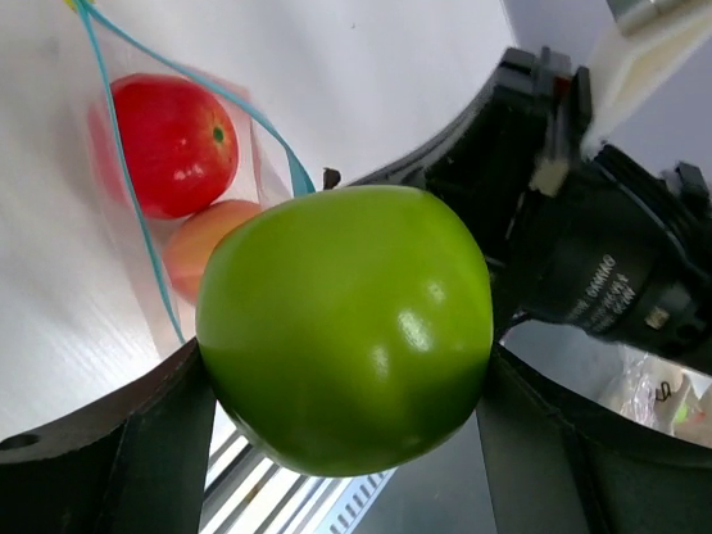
Q: What distance separates the point at column 453, row 46 from the camera?
A: 53.3 cm
Q: how far away is the point at column 135, row 470 from the point at column 660, row 457
A: 7.8 cm
Q: How much distance separates the camera from the point at column 575, row 419?
A: 8.4 cm
Q: Quick one: depth of the point at column 660, row 457?
A: 6.1 cm
Q: How much greater is the camera distance to the point at column 44, row 195 than to the point at column 602, row 193?
A: 13.6 cm
Q: Depth reading at the point at column 135, row 470?
A: 8.1 cm
Q: What's the camera depth reading for the point at column 121, row 132?
A: 25.4 cm
